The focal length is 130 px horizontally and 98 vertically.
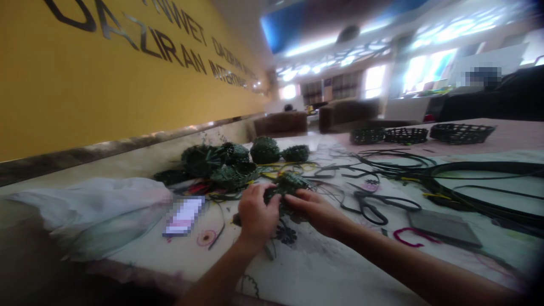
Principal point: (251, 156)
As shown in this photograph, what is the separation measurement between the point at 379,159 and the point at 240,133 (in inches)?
58.66

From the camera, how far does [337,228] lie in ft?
0.72

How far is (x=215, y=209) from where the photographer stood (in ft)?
1.53

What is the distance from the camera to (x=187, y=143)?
90.0 centimetres

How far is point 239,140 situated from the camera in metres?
1.81

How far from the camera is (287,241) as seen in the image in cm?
30.7

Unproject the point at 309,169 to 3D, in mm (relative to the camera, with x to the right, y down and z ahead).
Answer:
(265, 82, 606)

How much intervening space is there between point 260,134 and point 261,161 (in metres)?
1.37

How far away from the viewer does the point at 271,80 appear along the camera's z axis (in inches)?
182.79

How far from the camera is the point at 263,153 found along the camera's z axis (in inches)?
29.22

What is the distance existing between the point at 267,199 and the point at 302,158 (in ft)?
1.50

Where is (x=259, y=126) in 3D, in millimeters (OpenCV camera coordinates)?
(116, -561, 1929)

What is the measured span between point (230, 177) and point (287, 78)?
5.34 m

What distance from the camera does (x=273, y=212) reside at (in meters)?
0.24

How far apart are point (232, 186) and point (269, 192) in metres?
0.27

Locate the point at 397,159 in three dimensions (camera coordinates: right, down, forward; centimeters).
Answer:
(62.8, 2.2, 56.8)

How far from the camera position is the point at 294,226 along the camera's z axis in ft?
1.14
